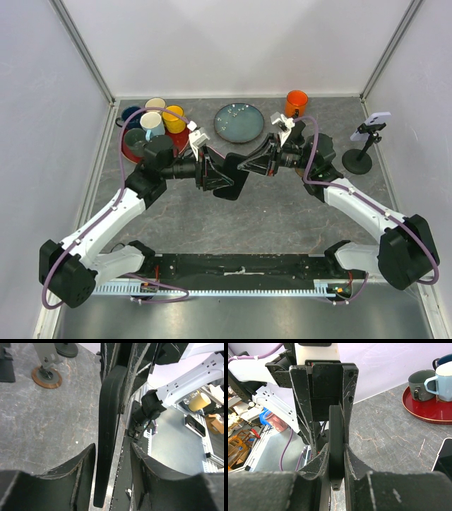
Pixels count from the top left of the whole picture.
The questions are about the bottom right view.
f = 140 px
Estimate the phone located at (336, 434)'s real width, not how big it looks in the image. No need to be exact.
=> 12 mm
Work out how long the phone located at (336, 434) is. No need to be exact.
=> 84 mm
How far apart, point to point, are the phone located at (336, 434) and the white-edged flat slab located at (443, 456)? No need to be exact.
=> 374 mm
